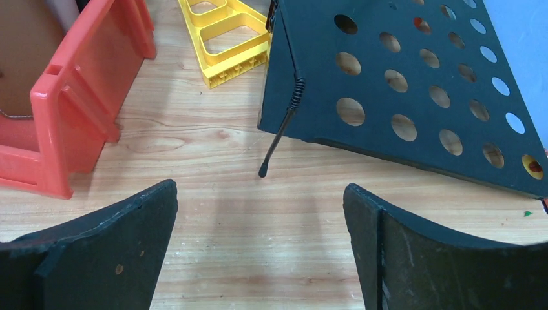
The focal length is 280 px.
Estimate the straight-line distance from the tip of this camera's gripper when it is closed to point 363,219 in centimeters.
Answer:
5.6

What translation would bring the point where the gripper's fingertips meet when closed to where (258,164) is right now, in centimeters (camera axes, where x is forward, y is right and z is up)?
(7.2, -0.4, 0.9)

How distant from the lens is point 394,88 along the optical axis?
0.698 feet

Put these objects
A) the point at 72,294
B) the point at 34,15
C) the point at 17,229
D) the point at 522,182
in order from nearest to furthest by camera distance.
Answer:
the point at 72,294 → the point at 34,15 → the point at 17,229 → the point at 522,182

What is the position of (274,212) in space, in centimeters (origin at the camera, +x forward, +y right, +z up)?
(20.5, 0.3, -4.3)

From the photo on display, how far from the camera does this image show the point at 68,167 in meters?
0.173

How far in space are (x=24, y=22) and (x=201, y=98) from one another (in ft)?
0.395

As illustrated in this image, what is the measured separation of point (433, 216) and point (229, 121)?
0.181m

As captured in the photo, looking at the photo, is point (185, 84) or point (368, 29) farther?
point (185, 84)

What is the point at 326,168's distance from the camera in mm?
224

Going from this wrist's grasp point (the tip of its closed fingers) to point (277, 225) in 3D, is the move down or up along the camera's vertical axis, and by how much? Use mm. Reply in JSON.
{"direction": "down", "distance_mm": 34}

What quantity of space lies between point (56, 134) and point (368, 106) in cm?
19.0

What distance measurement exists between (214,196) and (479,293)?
172 millimetres

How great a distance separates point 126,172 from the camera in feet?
0.681

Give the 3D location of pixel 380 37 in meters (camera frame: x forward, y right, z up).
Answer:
(0.233, 0.092, 0.098)

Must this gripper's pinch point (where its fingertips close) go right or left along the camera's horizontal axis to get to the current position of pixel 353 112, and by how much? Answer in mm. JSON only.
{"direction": "right", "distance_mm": 61}

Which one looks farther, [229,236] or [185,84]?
[185,84]

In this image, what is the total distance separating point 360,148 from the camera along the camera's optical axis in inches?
6.75

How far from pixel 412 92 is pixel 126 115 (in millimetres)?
231

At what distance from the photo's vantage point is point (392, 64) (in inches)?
8.67

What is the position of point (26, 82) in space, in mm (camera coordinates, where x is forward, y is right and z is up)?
(189, -169, 49)

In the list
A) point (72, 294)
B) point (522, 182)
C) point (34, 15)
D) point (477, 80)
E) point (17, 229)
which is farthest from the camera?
point (477, 80)

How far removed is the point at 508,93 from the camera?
0.265 metres

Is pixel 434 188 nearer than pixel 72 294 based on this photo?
No

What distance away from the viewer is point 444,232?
8.0 centimetres

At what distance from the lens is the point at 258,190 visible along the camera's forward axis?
211 millimetres

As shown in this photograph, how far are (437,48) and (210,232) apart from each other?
257mm
